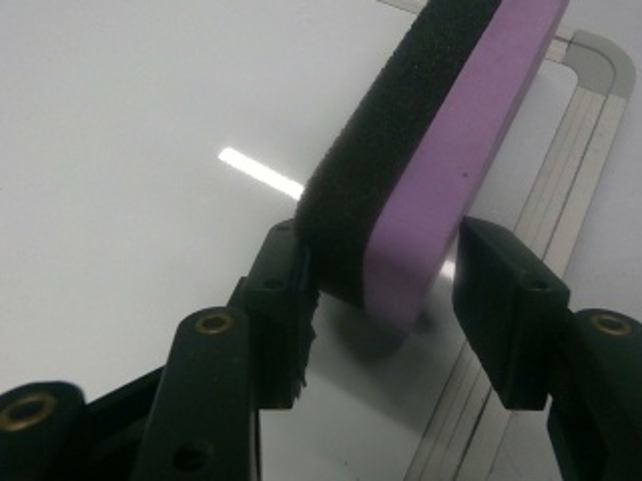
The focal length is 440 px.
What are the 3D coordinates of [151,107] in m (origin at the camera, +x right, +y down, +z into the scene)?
(-0.060, -0.048, 0.160)

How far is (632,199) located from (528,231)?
0.142 feet

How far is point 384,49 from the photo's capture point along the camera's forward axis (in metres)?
0.16

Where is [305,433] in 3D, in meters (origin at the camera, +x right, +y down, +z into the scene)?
(-0.004, 0.049, 0.110)

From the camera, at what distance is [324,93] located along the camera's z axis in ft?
0.51

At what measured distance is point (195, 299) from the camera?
12.9 centimetres

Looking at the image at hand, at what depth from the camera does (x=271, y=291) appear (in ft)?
0.23

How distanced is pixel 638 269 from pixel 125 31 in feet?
0.67

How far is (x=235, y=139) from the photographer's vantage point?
5.93 inches

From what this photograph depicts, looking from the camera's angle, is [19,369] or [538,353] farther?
[19,369]

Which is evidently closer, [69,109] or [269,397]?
[269,397]

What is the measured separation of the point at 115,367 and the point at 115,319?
0.045ft

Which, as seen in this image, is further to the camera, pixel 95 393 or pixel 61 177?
pixel 61 177

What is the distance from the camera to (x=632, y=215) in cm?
13.4

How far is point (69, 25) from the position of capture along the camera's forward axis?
0.18m

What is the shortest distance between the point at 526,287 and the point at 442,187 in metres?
0.02

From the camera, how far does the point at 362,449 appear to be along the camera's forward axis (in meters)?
0.11
